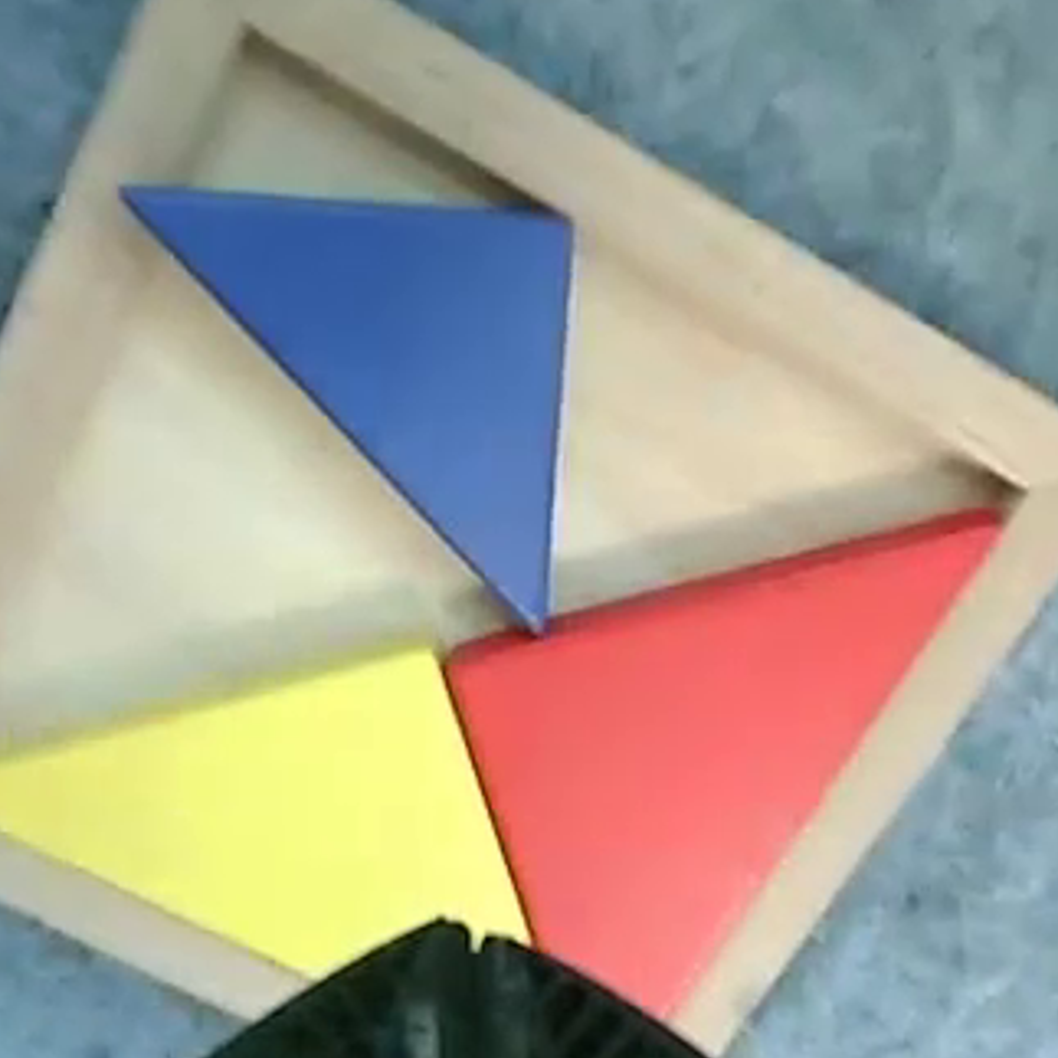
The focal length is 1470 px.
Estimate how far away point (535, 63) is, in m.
0.166
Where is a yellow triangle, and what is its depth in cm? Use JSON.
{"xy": [309, 820], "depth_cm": 18.7}
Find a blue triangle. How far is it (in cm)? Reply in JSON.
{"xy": [417, 316], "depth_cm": 16.5}
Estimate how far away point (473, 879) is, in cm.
18.9
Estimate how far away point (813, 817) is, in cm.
18.6
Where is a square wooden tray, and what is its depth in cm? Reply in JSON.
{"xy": [155, 529], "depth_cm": 18.2}
